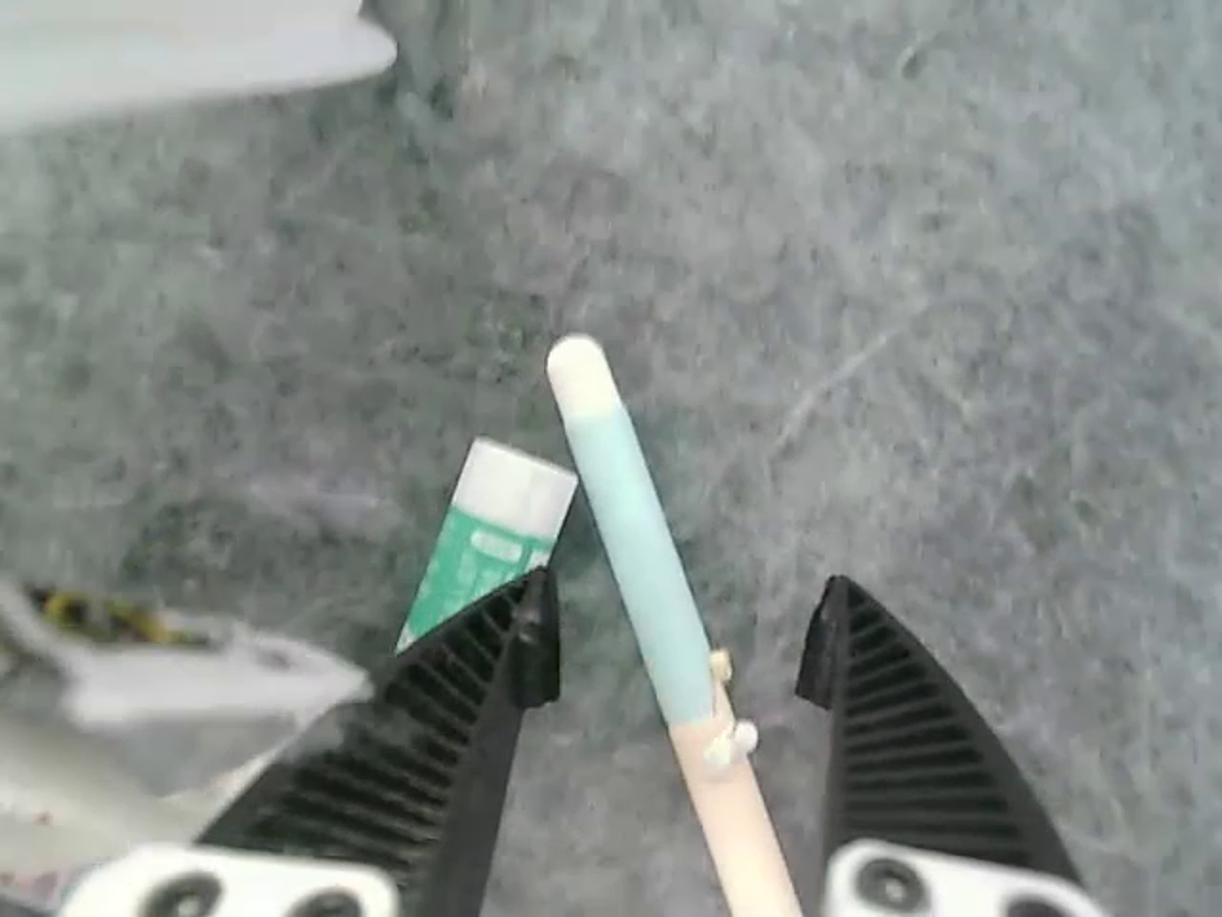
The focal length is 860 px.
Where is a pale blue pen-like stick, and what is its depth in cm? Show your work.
Position in the image: (711, 740)
Edge pixels: (638, 642), (700, 621)
Apparent size = sqrt((700 - 638)^2 + (642 - 621)^2) = 65 px
Actual size ≈ 1.2 cm
Depth = focal length * actual size / apparent size = 860 * 1.2 / 65 = 15.9 cm
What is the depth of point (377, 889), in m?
0.074
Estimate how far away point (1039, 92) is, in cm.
18.4
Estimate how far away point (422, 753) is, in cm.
9.4
